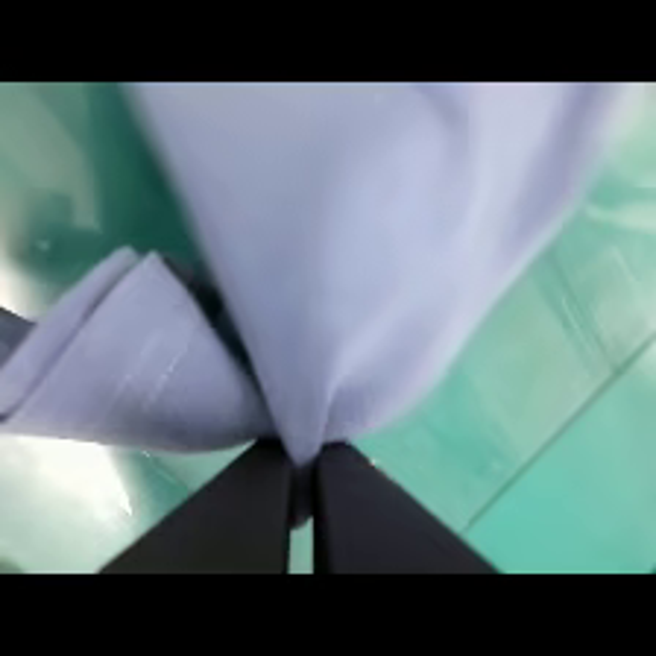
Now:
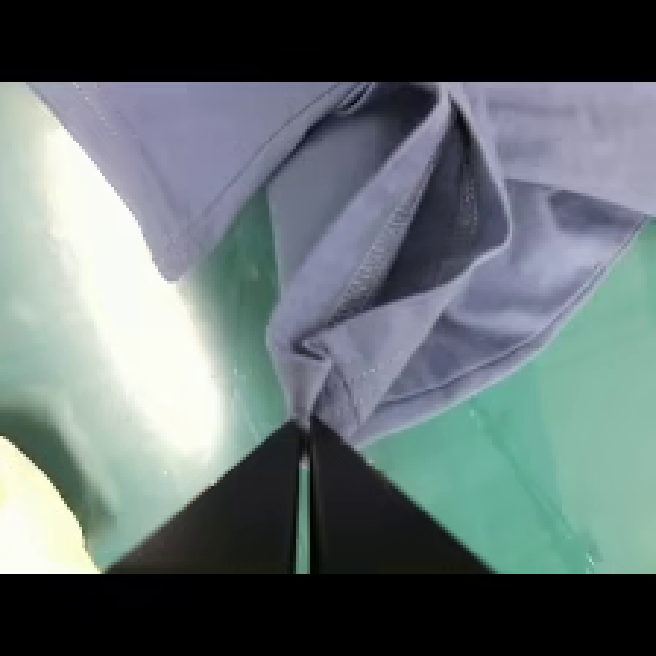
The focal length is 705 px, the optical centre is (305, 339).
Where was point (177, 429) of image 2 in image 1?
[52, 483]
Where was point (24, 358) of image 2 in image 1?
out of view
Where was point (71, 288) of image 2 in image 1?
out of view
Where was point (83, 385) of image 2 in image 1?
out of view
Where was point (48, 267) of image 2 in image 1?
out of view
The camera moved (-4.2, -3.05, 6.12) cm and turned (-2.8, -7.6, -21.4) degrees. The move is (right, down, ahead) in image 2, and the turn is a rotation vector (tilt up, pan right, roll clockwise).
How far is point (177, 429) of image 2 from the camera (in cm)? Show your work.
In image 1: (52, 483)
Lens distortion: small
With the camera's turn undone = (52, 483) rotated by (2.8, 7.6, 21.4) degrees = (126, 363)
Shift in y = 363 - 429 = -66 px
Pixels from centre = 363 - 339 = 24 px
Depth = (focal length * move down - pixels from centre * move ahead) / shift = (705 * (-3.05) - 24 * 6.12) / (-66) = (-2150.25 - 146.88) / (-66) = -2297.13 / (-66) = 34.8 cm
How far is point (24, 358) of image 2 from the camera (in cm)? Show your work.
In image 1: out of view, so can't triangulate
Depth: about 33.1 cm
